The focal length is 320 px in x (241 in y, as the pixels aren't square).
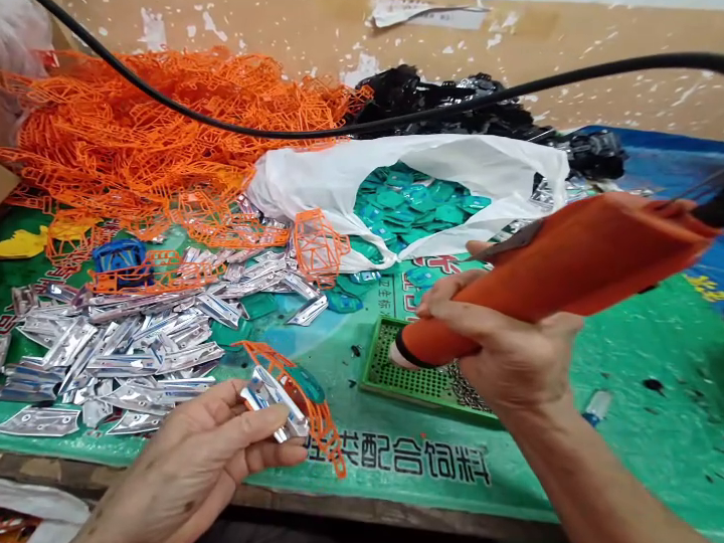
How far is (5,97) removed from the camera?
1.171 ft

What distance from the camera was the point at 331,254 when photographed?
1.253 feet

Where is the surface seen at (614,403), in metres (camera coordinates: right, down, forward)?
(0.231, 0.160, 0.353)

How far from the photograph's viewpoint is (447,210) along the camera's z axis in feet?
1.64

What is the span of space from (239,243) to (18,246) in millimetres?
288

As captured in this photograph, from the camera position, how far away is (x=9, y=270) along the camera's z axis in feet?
1.11

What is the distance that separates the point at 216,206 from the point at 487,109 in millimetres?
571

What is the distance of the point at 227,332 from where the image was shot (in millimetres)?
330

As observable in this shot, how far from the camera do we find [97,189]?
409 millimetres

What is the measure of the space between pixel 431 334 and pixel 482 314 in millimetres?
72

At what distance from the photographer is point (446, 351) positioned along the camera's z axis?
0.813 ft

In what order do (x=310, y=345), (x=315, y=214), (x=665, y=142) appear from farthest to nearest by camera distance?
1. (x=665, y=142)
2. (x=315, y=214)
3. (x=310, y=345)

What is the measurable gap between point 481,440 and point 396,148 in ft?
1.39

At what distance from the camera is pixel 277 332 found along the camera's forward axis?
0.35 m

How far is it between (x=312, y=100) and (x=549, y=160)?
14.50 inches

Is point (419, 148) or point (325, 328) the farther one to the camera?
point (419, 148)

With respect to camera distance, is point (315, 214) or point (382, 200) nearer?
point (315, 214)

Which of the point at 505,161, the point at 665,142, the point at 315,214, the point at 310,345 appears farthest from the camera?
the point at 665,142

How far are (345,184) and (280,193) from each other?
90mm

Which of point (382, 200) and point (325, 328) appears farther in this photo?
point (382, 200)

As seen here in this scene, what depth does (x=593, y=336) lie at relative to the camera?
405 mm

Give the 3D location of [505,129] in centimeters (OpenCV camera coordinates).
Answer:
(26.0, -34.8, 59.1)

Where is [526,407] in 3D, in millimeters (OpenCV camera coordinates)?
(86, 96, 198)
